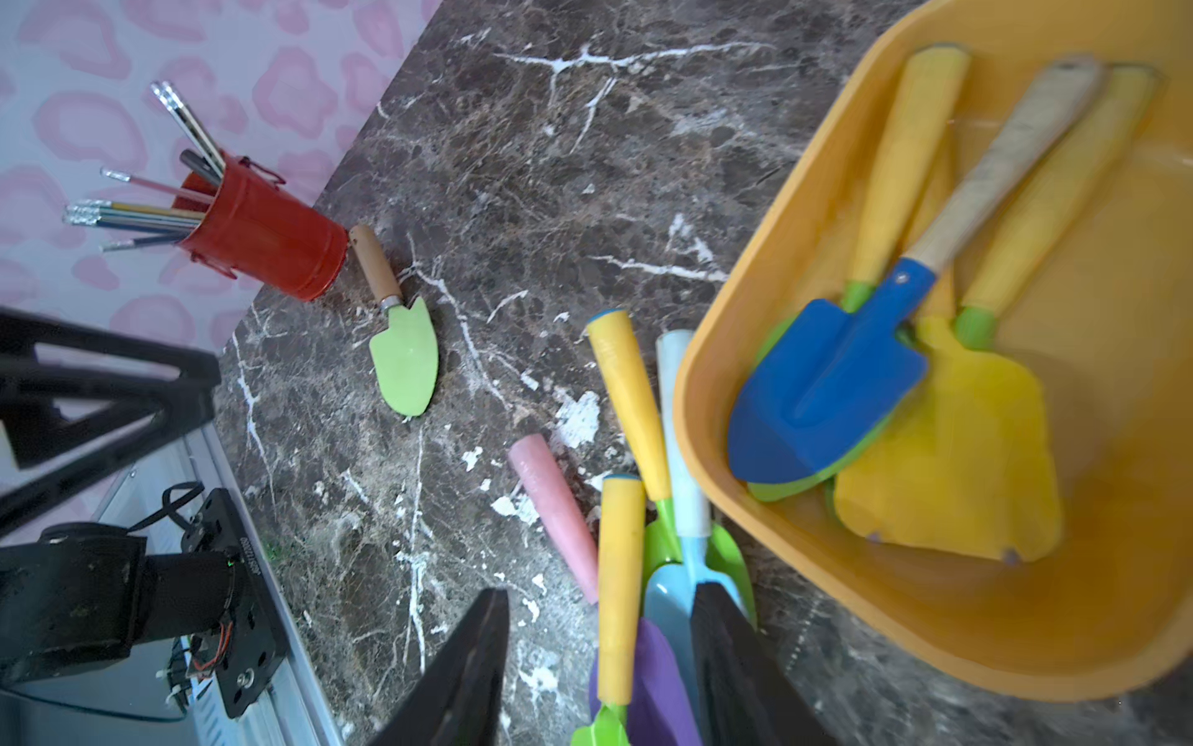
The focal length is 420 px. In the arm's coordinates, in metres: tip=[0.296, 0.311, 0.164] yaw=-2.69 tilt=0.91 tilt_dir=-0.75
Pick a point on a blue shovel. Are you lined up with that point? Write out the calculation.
Blue shovel: at (834, 386)
Where the gripper would land if lowered vertically: (702, 578)
Gap right in the image ~ 0.069 m
Gap up in the image ~ 0.081 m
Image right, in the arm's axes = (cos(yaw), sin(yaw)) = (cos(-2.69), sin(-2.69)) = (-0.900, -0.436)
Image up, in the arm's axes = (-sin(yaw), cos(yaw)) = (0.436, -0.900)
Move = gap right * image right + gap up * image up = 0.069 * (-0.900, -0.436) + 0.081 * (0.436, -0.900) = (-0.027, -0.103) m
Target = tip + move = (0.296, 0.311) + (-0.027, -0.103) = (0.269, 0.208) m
Distance to move = sqrt((-0.027)**2 + (-0.103)**2) = 0.106 m
Lined up (within 0.02 m)? 0.106 >= 0.02, so no
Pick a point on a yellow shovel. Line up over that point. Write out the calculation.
Yellow shovel: at (957, 464)
Where the gripper would land if lowered vertically: (702, 578)
Gap right in the image ~ 0.108 m
Gap up in the image ~ 0.043 m
Image right, in the arm's axes = (cos(yaw), sin(yaw)) = (cos(-2.69), sin(-2.69)) = (-0.900, -0.436)
Image up, in the arm's axes = (-sin(yaw), cos(yaw)) = (0.436, -0.900)
Move = gap right * image right + gap up * image up = 0.108 * (-0.900, -0.436) + 0.043 * (0.436, -0.900) = (-0.078, -0.086) m
Target = tip + move = (0.296, 0.311) + (-0.078, -0.086) = (0.218, 0.225) m
Distance to move = sqrt((-0.078)**2 + (-0.086)**2) = 0.116 m
Lined up already (within 0.02 m)? 0.116 >= 0.02, so no
